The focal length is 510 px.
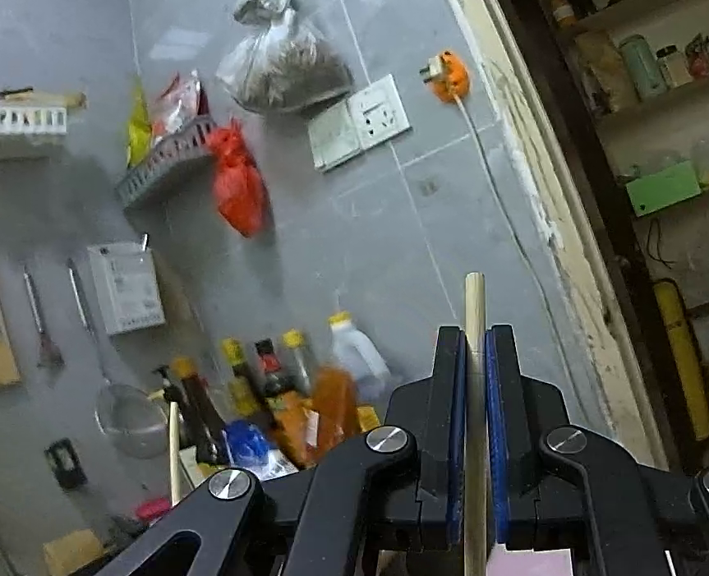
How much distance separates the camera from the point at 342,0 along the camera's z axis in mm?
697

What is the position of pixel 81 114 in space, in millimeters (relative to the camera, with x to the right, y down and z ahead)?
(-605, -333, 927)

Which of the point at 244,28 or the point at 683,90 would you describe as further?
the point at 683,90

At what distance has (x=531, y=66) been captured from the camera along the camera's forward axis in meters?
0.637

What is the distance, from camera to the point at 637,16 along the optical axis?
1.477 m

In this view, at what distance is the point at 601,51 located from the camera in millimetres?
1557

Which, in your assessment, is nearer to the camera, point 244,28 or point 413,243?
point 413,243

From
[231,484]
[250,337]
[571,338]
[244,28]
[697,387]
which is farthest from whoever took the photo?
[697,387]

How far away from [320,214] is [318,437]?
1.122ft

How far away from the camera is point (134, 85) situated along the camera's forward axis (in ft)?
3.429

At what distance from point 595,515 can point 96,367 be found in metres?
0.952

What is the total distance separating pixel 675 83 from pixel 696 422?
1210 millimetres

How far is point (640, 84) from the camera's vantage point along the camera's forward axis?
4.925 feet

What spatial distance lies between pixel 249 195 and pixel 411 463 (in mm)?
773

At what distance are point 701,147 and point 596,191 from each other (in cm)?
62.2

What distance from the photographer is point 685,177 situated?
1383 mm

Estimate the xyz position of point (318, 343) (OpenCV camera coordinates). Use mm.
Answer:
(-63, 94, 860)

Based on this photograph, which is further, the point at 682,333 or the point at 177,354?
the point at 682,333

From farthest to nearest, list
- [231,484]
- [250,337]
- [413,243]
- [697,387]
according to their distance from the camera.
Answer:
[697,387]
[250,337]
[413,243]
[231,484]

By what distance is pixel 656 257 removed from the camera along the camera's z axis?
5.370ft

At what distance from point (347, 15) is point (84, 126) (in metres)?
0.622

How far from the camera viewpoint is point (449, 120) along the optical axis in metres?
0.644

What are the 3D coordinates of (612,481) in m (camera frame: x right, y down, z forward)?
(0.037, 0.031, 0.066)
